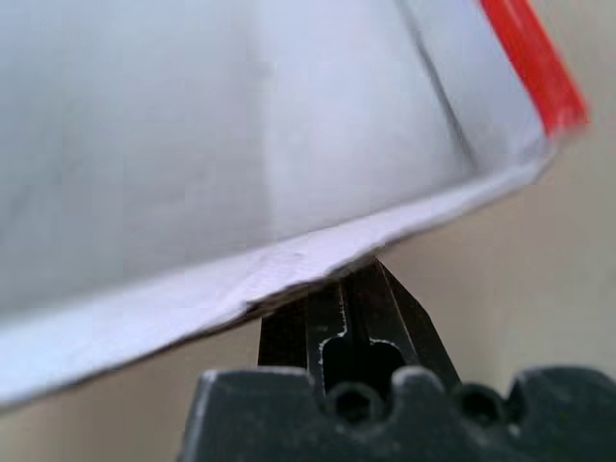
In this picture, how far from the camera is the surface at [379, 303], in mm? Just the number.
69
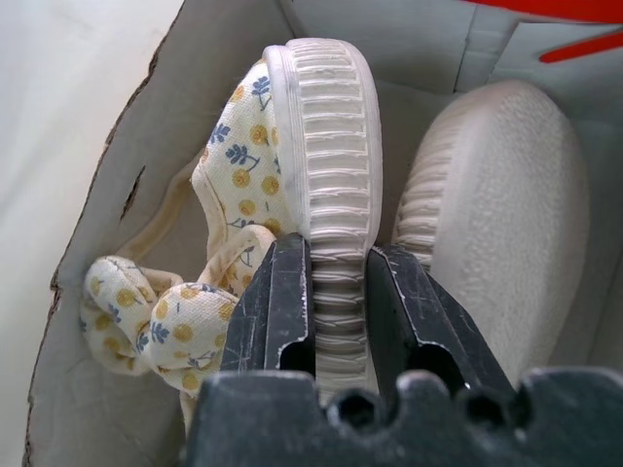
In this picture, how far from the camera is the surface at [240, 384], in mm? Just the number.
51
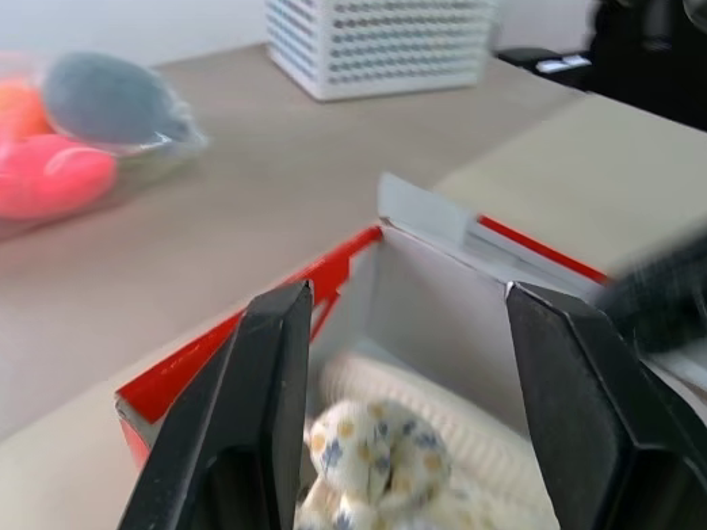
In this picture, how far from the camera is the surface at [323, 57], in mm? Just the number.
519
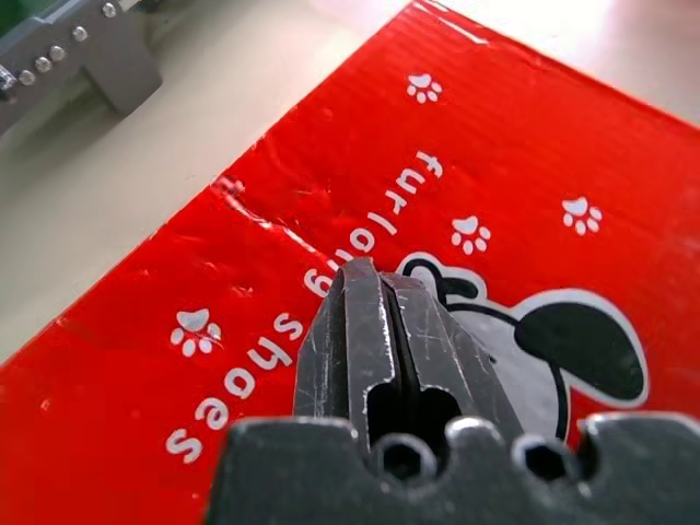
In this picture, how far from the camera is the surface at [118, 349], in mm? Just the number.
110
